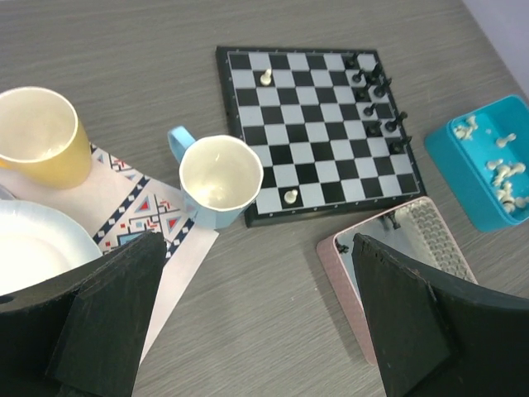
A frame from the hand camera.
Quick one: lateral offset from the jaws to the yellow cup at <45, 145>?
9.8 in left.
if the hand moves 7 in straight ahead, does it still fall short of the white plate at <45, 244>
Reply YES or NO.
NO.
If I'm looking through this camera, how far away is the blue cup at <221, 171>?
15.5 in.
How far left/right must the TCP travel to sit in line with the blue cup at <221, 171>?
1.9 in left.
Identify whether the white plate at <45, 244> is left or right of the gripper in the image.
Left.
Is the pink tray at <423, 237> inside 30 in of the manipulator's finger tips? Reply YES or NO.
YES.
